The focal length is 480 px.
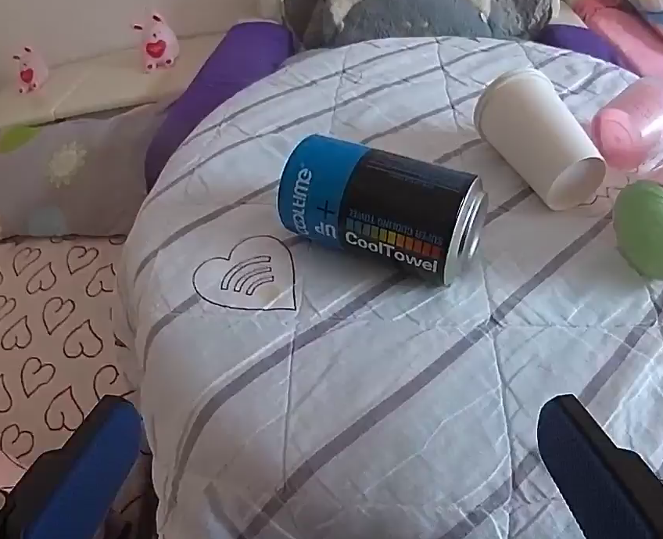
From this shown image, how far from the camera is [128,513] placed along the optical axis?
2.018 ft

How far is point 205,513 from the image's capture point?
0.251 metres

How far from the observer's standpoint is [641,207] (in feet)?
0.817

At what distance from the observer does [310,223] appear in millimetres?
282

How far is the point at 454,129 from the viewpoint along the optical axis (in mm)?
394

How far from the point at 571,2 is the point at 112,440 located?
4.751 feet

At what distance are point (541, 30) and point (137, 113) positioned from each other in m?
0.993

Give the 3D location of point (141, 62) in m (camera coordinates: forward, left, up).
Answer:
(1.270, 0.572, 0.618)

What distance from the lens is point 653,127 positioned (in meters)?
0.303

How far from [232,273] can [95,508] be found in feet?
0.724

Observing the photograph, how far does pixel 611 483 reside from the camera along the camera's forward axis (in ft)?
0.242

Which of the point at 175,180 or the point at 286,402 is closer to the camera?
the point at 286,402

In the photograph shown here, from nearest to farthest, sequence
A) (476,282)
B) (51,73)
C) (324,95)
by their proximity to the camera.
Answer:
(476,282), (324,95), (51,73)

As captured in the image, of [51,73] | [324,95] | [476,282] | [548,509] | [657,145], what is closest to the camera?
[548,509]

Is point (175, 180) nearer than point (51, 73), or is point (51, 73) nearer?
point (175, 180)

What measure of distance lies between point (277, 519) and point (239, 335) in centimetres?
10.4

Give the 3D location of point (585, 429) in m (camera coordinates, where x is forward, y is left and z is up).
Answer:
(0.090, -0.055, -0.035)

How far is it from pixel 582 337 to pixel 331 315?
142 mm

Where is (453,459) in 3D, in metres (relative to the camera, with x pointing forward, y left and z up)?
(0.207, -0.056, -0.088)

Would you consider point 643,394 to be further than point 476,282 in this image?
No

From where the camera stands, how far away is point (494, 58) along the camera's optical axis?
490 mm

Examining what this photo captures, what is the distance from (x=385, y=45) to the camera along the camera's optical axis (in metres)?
0.534

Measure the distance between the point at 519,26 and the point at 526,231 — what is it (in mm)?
949
